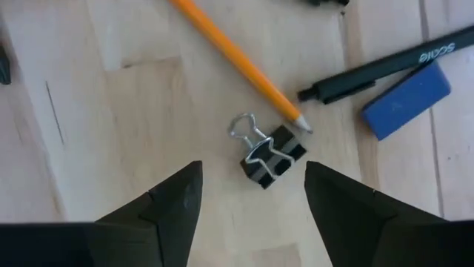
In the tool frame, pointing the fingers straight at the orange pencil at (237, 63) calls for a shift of 0.010m to the left and 0.046m up.
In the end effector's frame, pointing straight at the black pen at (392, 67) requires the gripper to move up.
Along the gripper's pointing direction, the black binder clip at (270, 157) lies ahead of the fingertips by 0.022m.
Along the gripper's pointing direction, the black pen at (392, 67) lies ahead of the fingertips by 0.035m.
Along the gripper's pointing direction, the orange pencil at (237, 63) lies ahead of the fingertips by 0.037m.
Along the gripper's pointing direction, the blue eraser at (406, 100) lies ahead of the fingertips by 0.032m.
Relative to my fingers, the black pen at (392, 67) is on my right.
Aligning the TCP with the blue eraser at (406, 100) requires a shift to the right.
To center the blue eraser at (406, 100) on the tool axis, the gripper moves 0.082m to the right and 0.027m up.
